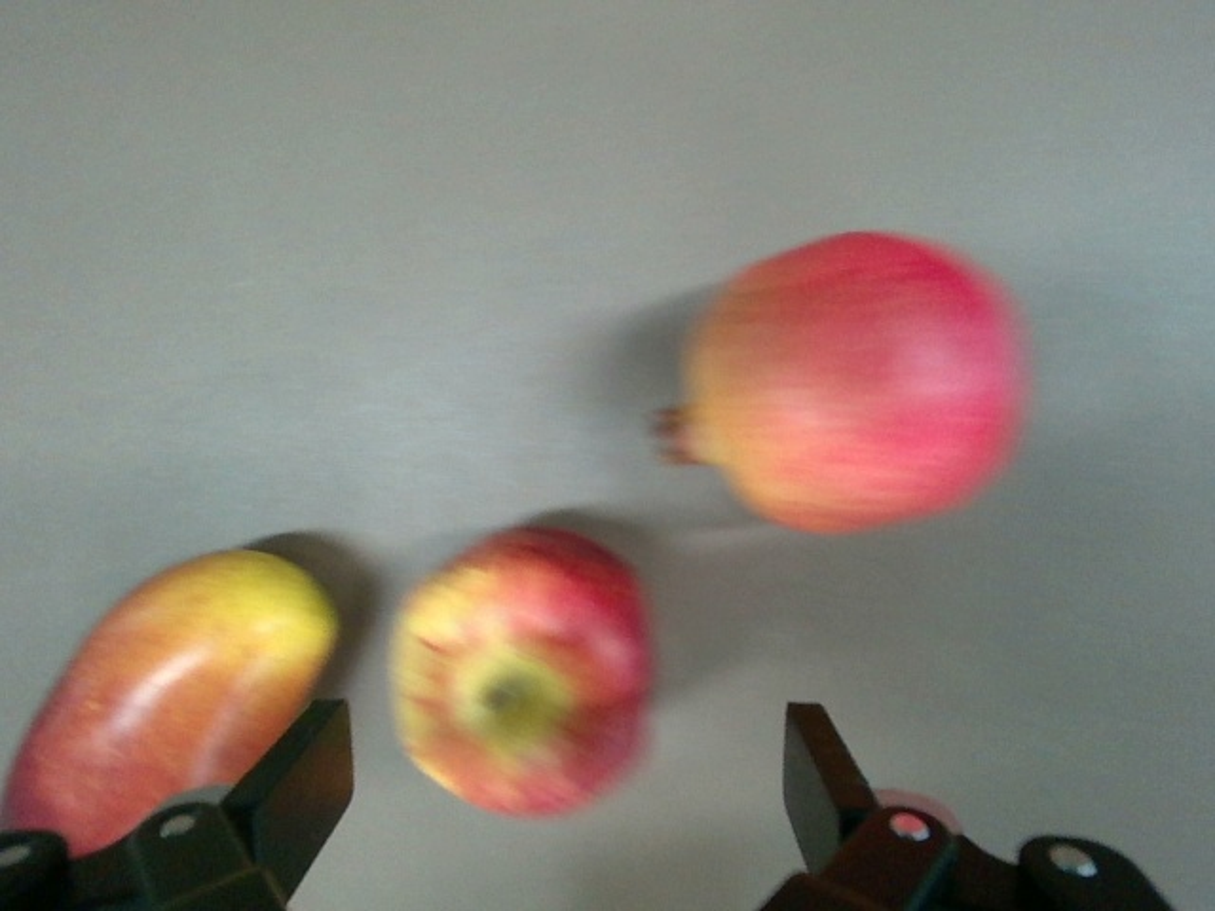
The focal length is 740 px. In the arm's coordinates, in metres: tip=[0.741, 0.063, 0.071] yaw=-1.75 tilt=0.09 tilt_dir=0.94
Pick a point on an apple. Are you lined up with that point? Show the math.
Apple: pixel (521, 695)
Spot straight below the gripper: (572, 727)
Offset right in the image ≈ -0.011 m
Offset up in the image ≈ 0.007 m
Image right, in the arm's axes = (cos(yaw), sin(yaw)) = (cos(-1.75), sin(-1.75)) = (-0.178, -0.984)
Image up, in the arm's axes = (-sin(yaw), cos(yaw)) = (0.984, -0.178)
Move = offset right × image right + offset up × image up = -0.011 × (-0.178, -0.984) + 0.007 × (0.984, -0.178) = (0.009, 0.010) m
Target = tip + move = (0.741, 0.063) + (0.009, 0.010) = (0.750, 0.073) m
Length of the move = √(0.009² + 0.010²) = 0.013 m
Lined up (within 0.02 m)? 0.013 < 0.02, so yes
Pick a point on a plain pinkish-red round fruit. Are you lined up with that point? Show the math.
Plain pinkish-red round fruit: pixel (857, 382)
Spot straight below the gripper: (572, 727)
Offset right in the image ≈ 0.063 m
Offset up in the image ≈ 0.078 m
Image right, in the arm's axes = (cos(yaw), sin(yaw)) = (cos(-1.75), sin(-1.75)) = (-0.178, -0.984)
Image up, in the arm's axes = (-sin(yaw), cos(yaw)) = (0.984, -0.178)
Move = offset right × image right + offset up × image up = 0.063 × (-0.178, -0.984) + 0.078 × (0.984, -0.178) = (0.066, -0.076) m
Target = tip + move = (0.741, 0.063) + (0.066, -0.076) = (0.807, -0.013) m
Length of the move = √(0.066² + (-0.076)²) = 0.101 m
Lined up (within 0.02 m)? 0.101 ≥ 0.02, so no
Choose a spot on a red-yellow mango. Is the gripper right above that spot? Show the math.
Red-yellow mango: pixel (171, 695)
Spot straight below the gripper: (572, 727)
Offset right in the image ≈ -0.109 m
Offset up in the image ≈ 0.001 m
Image right, in the arm's axes = (cos(yaw), sin(yaw)) = (cos(-1.75), sin(-1.75)) = (-0.178, -0.984)
Image up, in the arm's axes = (-sin(yaw), cos(yaw)) = (0.984, -0.178)
Move = offset right × image right + offset up × image up = -0.109 × (-0.178, -0.984) + 0.001 × (0.984, -0.178) = (0.020, 0.107) m
Target = tip + move = (0.741, 0.063) + (0.020, 0.107) = (0.761, 0.170) m
Length of the move = √(0.020² + 0.107²) = 0.109 m
Lined up (within 0.02 m)? 0.109 ≥ 0.02, so no
